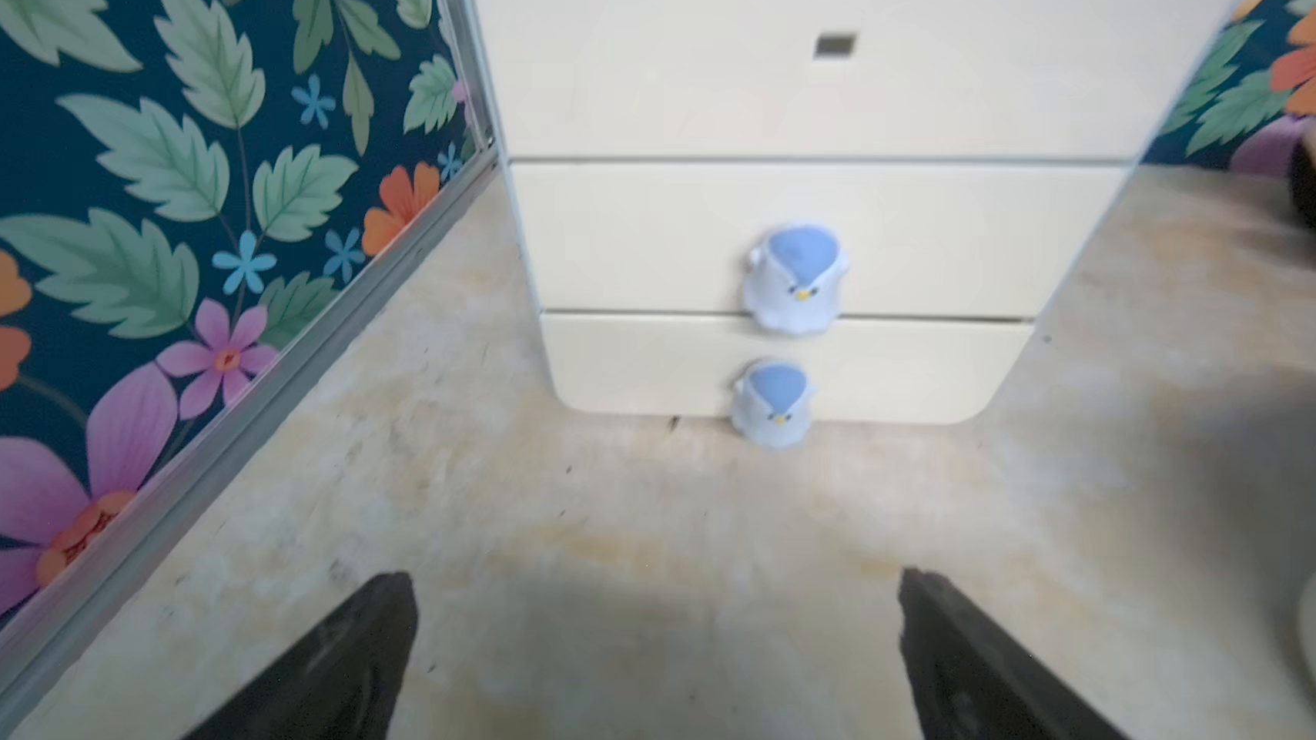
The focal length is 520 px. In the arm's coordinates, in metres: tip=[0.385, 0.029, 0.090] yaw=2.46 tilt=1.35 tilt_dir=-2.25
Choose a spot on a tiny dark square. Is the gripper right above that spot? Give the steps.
Tiny dark square: pixel (836, 47)
Where the gripper would land: (671, 726)
Gap right in the picture ≈ 0.040 m
Gap up in the picture ≈ 0.088 m
Picture right, in the arm's axes = (cos(yaw), sin(yaw)) = (cos(2.46), sin(2.46)) = (-0.777, 0.630)
Picture up, in the arm's axes = (-sin(yaw), cos(yaw)) = (-0.630, -0.777)
Move = gap right × picture right + gap up × picture up = 0.040 × (-0.777, 0.630) + 0.088 × (-0.630, -0.777) = (-0.087, -0.043) m
Goal = tip + move = (0.385, 0.029) + (-0.087, -0.043) = (0.298, -0.014) m
Distance to move = √((-0.087)² + (-0.043)²) = 0.097 m
Lined up (within 0.02 m)? 0.097 ≥ 0.02, so no
